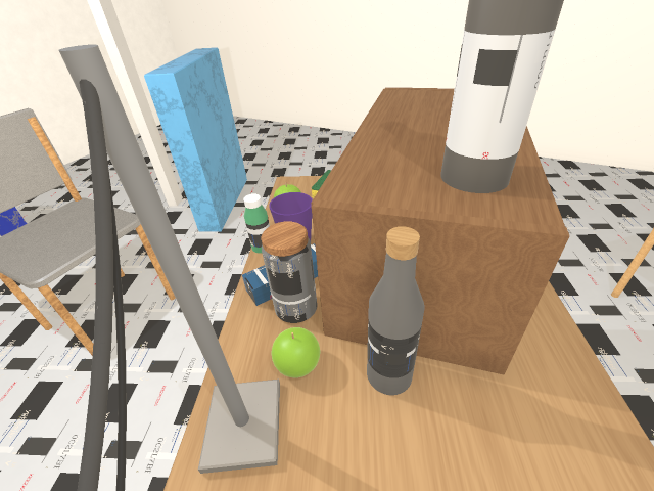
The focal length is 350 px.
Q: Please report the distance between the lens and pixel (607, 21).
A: The camera is separated from pixel (607, 21) by 80.9 inches.
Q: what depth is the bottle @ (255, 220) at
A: The bottle @ (255, 220) sits 25.0 inches from the camera.
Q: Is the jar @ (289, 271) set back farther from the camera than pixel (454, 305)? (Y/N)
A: Y
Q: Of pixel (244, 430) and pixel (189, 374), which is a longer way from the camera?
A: Between pixel (244, 430) and pixel (189, 374), the greater distance from the camera belongs to pixel (189, 374).
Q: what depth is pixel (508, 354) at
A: Pixel (508, 354) sits 16.9 inches from the camera.
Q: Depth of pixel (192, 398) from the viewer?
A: Pixel (192, 398) has a depth from the camera of 49.8 inches.
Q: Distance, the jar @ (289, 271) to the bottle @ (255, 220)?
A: The actual distance between the jar @ (289, 271) and the bottle @ (255, 220) is close to 8.0 inches.
